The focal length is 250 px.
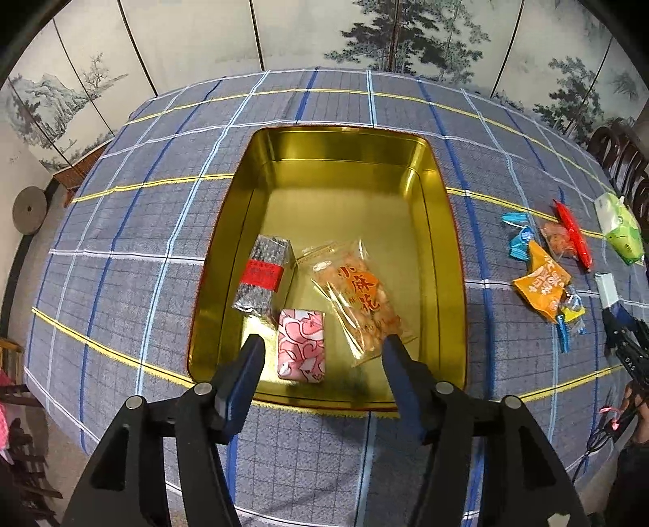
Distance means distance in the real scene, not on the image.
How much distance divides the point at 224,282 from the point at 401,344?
0.454 ft

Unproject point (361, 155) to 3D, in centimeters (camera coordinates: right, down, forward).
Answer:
(4.0, -12.7, 24.2)

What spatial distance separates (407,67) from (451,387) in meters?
1.020

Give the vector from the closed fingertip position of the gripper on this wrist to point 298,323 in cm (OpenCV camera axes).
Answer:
(-1.6, -0.3, 3.2)

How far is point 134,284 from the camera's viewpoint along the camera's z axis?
0.674ft

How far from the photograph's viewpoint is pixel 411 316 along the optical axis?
189 millimetres

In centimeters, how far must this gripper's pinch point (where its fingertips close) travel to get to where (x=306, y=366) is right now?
3.4

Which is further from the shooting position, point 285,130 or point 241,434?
point 285,130

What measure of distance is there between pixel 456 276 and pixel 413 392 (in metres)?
0.110

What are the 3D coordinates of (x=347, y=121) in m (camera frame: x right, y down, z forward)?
(0.031, -0.208, 0.289)

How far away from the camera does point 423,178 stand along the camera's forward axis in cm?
22.9

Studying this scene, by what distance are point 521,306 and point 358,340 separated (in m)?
0.169

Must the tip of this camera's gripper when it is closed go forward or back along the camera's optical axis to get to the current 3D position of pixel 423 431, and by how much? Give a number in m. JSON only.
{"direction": "back", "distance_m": 0.071}

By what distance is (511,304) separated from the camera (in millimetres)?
187

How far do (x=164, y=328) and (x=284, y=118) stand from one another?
0.300m

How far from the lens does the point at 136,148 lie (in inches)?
11.98

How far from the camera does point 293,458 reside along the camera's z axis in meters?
0.149

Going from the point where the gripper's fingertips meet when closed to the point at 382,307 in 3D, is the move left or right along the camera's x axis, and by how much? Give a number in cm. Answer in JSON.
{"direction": "right", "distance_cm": 4.2}

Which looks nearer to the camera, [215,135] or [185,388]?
[185,388]

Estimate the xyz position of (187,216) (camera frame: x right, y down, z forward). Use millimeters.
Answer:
(-145, -64, 234)

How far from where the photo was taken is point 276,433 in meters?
0.157

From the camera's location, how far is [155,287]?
20.4 cm

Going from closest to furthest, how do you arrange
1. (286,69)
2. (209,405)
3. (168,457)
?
(209,405), (168,457), (286,69)

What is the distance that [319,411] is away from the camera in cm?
16.4

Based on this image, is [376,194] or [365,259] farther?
[376,194]

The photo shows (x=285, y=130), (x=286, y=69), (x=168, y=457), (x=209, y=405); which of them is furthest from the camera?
(x=286, y=69)

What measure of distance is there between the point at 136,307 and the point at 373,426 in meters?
0.239
